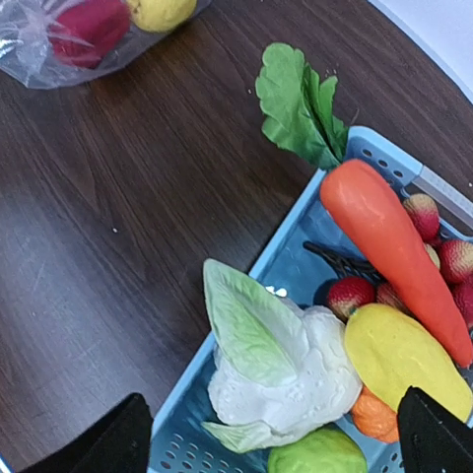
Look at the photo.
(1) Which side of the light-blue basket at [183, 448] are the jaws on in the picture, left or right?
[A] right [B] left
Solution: A
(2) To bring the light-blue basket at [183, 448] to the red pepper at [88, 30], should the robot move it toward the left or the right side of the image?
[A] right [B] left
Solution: B
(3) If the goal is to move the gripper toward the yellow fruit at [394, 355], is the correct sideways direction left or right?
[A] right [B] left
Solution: A
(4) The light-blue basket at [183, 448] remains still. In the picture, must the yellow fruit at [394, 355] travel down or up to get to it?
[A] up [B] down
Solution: B
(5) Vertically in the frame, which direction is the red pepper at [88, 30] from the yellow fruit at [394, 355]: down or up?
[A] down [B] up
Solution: B
